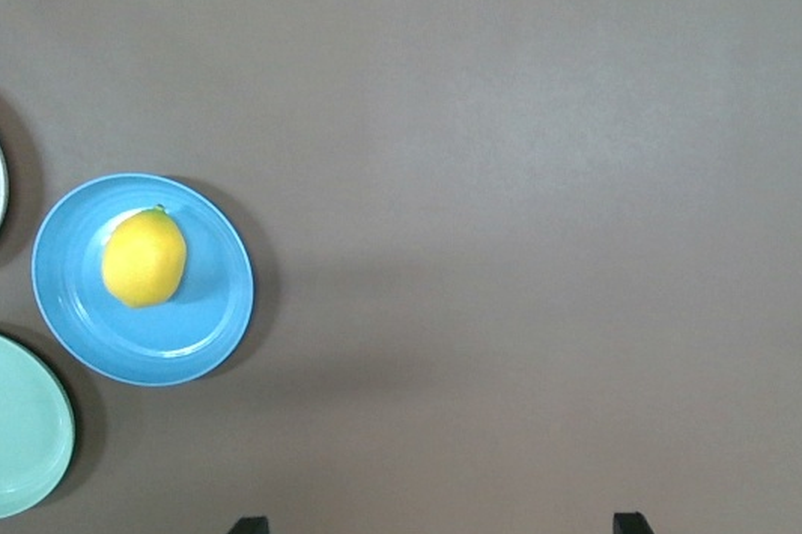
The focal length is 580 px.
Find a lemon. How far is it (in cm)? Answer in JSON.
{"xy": [145, 259], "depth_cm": 49.2}
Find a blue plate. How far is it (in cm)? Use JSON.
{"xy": [194, 325], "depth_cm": 55.7}
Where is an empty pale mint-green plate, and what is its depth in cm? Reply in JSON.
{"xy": [20, 429], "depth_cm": 56.6}
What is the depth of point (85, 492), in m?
0.60
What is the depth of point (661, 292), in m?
0.58
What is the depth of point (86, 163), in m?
0.54
